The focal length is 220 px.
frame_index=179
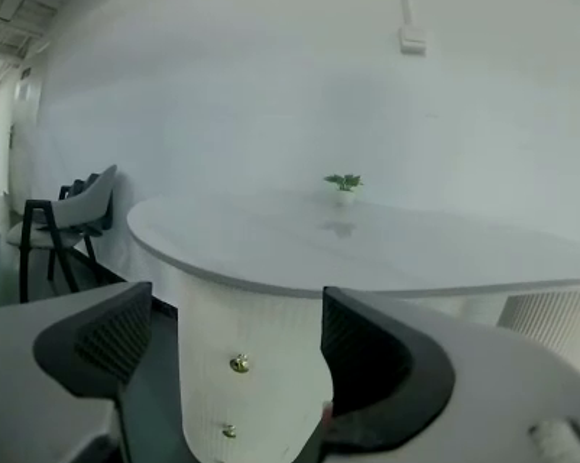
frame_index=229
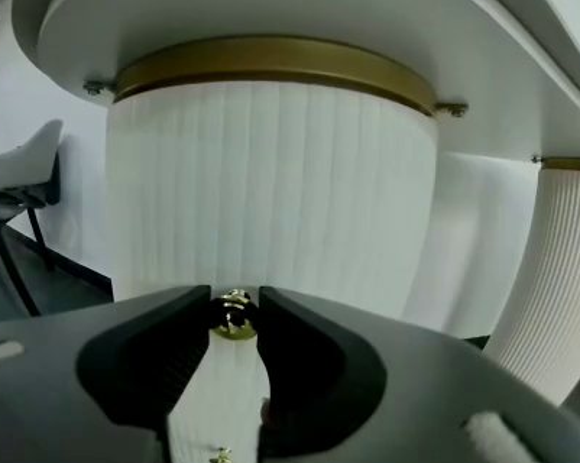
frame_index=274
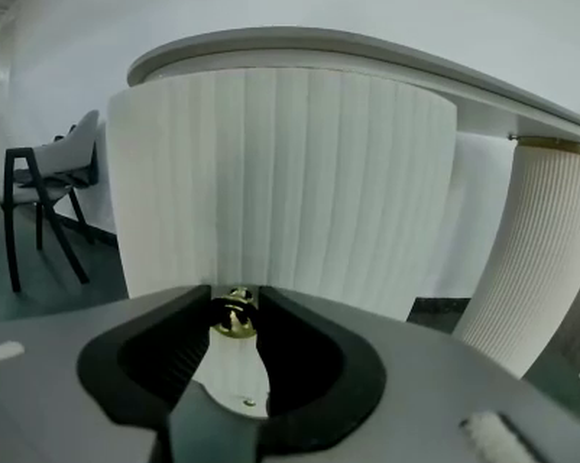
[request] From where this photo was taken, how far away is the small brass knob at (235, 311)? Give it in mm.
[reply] approx. 108 millimetres
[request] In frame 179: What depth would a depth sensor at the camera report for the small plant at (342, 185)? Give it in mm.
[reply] approx. 637 millimetres
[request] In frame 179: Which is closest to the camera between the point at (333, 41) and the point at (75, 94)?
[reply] the point at (333, 41)
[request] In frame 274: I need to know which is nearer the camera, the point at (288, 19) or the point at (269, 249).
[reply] the point at (269, 249)
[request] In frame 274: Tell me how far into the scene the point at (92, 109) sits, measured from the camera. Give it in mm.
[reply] approx. 699 millimetres
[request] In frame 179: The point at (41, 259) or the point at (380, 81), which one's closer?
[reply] the point at (380, 81)
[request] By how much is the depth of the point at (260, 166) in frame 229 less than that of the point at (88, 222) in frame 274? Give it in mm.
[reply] 876 millimetres
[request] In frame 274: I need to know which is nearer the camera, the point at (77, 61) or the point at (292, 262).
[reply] the point at (292, 262)
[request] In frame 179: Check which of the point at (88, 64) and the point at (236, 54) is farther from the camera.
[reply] the point at (88, 64)
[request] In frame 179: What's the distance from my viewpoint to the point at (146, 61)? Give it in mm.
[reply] approx. 721 millimetres
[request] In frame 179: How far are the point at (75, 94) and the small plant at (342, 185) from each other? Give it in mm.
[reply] approx. 1820 millimetres
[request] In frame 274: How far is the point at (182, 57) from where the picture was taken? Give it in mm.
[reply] approx. 136 millimetres
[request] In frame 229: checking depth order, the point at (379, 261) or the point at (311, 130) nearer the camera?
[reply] the point at (311, 130)
